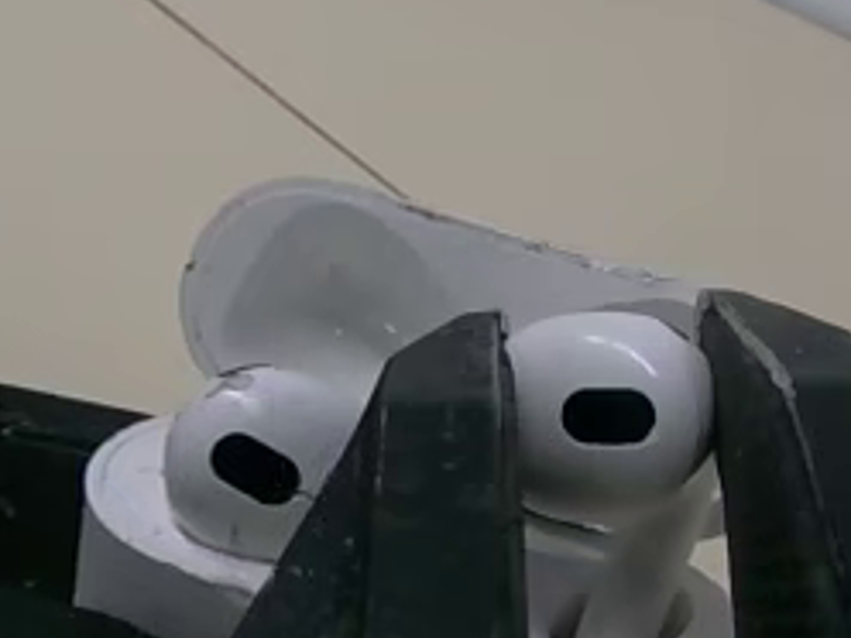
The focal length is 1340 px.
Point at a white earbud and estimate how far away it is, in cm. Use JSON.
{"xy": [255, 447], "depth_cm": 10.9}
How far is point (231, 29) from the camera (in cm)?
61.4
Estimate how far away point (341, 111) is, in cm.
55.6
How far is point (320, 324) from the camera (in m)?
0.11
